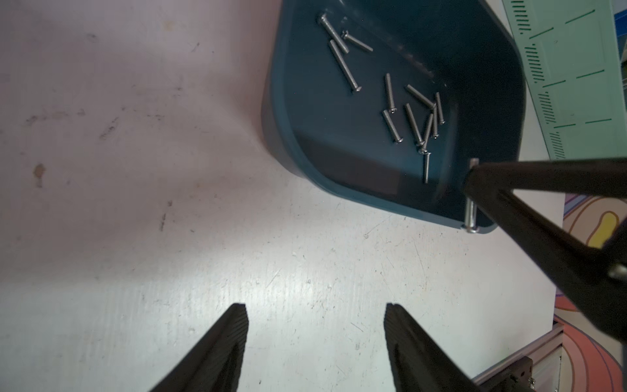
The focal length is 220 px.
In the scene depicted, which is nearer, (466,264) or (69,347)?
(69,347)

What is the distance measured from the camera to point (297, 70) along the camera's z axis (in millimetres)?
166

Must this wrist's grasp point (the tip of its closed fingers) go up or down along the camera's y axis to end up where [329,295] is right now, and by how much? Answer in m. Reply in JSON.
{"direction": "down", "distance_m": 0.034}

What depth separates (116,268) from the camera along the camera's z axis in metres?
0.123

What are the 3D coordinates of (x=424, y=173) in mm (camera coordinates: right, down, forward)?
(121, -20, 239)

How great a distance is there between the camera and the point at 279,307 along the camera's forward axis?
0.563 ft

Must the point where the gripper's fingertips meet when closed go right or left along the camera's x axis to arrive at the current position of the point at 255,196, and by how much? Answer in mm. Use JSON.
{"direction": "left", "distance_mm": 42}

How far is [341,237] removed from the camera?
0.196m

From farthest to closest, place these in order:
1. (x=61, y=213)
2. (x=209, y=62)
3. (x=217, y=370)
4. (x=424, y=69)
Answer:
(x=424, y=69), (x=209, y=62), (x=61, y=213), (x=217, y=370)

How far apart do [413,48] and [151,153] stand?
0.780 ft

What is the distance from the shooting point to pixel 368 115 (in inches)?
7.90

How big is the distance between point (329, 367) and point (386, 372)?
79mm

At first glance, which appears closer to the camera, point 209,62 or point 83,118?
point 83,118

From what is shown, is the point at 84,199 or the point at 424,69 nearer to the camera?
the point at 84,199

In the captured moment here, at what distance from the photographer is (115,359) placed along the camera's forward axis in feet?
0.411

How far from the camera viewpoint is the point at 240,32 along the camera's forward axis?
14.7 cm

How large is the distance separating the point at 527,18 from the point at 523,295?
419mm

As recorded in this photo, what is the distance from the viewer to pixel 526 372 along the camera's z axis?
392mm

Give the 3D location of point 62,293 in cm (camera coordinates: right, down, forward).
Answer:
(-13.1, 4.9, 11.3)

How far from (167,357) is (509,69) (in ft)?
1.170

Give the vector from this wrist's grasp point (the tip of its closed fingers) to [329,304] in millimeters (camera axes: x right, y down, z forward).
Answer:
(14, 42, 98)

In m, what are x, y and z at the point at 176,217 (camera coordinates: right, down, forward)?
(-0.085, 0.014, 0.136)

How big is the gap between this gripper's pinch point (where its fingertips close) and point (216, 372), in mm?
40

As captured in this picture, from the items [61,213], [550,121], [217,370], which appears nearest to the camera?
[217,370]

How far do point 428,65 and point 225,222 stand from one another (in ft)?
0.797

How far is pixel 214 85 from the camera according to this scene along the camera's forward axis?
0.465ft

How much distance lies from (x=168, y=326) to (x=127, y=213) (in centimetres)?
7.0
